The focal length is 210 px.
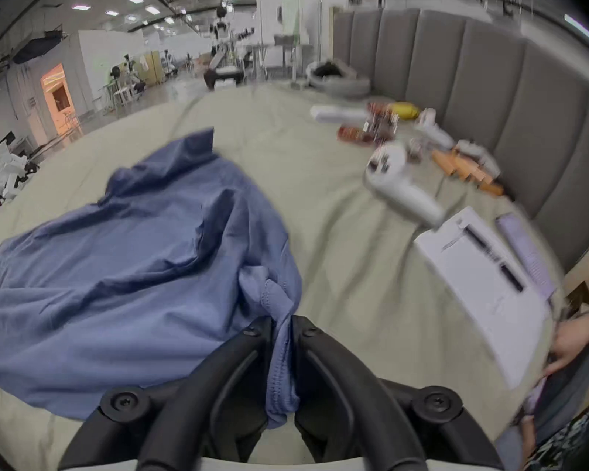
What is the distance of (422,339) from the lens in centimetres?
13.7

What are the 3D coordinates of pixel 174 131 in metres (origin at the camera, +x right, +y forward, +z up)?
(-0.278, 0.398, 0.245)

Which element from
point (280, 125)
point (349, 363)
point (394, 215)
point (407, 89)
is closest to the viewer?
point (349, 363)

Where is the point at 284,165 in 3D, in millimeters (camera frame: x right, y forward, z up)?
(-14, 283, 98)

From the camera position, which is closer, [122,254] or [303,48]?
[122,254]

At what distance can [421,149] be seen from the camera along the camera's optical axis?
34.9 centimetres

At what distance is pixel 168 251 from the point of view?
171 mm

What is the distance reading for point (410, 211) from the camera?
0.742 ft

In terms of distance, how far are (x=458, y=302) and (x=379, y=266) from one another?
92 millimetres

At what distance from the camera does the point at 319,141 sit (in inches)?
13.45

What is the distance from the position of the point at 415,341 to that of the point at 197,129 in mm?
514

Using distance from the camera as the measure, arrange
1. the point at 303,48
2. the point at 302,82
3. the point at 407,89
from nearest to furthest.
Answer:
1. the point at 407,89
2. the point at 302,82
3. the point at 303,48

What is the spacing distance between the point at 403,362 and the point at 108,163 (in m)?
0.58

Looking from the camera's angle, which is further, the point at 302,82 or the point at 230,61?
the point at 230,61

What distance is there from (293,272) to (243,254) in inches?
1.67

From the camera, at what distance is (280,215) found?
213 millimetres

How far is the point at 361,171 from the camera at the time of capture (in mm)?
282

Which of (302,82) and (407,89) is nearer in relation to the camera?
(407,89)

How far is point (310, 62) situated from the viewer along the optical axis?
2.71m

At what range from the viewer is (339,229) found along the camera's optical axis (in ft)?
0.68

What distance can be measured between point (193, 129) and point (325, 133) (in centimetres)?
28.7

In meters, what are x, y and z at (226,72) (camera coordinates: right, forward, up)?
(-1.133, 2.811, 2.851)

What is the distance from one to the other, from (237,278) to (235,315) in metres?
0.03
